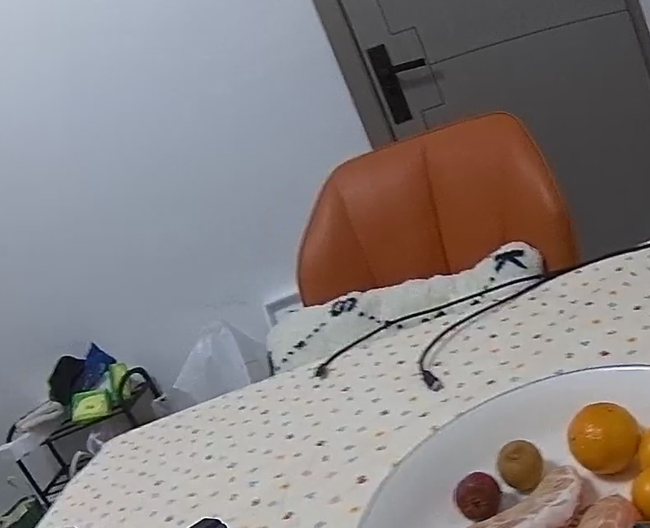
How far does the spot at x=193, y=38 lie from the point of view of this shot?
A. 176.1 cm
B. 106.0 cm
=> A
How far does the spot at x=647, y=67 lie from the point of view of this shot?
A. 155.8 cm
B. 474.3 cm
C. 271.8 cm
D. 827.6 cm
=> A
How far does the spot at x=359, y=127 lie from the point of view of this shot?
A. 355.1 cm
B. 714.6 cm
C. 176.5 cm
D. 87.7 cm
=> C
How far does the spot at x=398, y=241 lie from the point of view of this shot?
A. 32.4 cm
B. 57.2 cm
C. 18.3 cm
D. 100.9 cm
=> D
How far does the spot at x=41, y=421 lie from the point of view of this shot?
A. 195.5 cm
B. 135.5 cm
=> A
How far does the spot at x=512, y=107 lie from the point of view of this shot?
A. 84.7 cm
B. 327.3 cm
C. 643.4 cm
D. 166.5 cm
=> D
